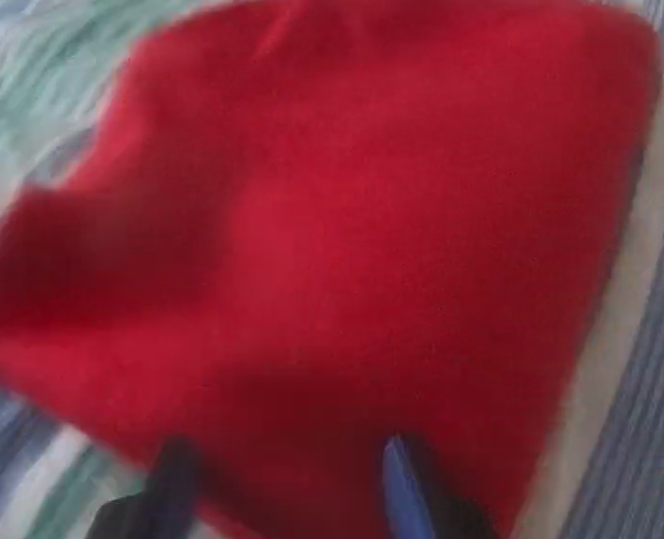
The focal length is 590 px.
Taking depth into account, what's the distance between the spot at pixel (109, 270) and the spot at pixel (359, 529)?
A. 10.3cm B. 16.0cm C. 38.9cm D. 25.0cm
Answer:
A. 10.3cm
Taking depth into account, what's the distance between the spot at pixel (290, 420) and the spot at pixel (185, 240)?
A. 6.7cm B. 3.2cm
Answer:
A. 6.7cm
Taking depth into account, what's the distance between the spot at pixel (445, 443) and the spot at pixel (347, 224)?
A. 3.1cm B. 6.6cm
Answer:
B. 6.6cm
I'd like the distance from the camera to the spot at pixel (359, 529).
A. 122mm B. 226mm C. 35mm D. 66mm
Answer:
A. 122mm
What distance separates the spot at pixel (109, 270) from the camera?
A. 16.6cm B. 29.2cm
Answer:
A. 16.6cm
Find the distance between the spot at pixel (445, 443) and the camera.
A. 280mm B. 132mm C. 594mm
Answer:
B. 132mm
